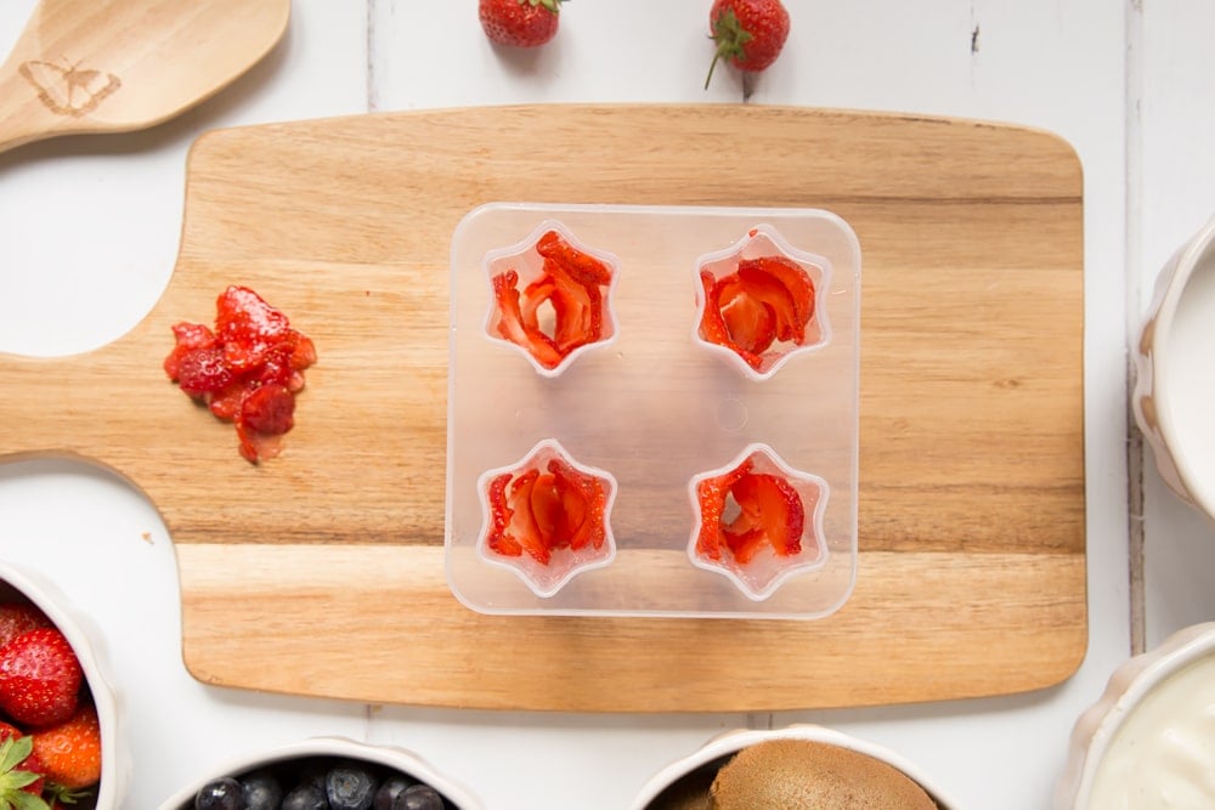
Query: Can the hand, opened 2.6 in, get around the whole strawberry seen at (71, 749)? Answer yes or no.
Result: Yes.
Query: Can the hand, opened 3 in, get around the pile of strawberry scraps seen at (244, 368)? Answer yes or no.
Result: Yes.
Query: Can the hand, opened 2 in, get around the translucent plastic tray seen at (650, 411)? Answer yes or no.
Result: No.
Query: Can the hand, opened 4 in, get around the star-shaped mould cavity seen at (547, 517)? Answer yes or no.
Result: Yes.
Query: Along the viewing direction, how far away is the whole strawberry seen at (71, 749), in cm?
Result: Somewhere near 49.5 cm.
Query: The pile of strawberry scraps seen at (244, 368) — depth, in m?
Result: Around 0.519 m.
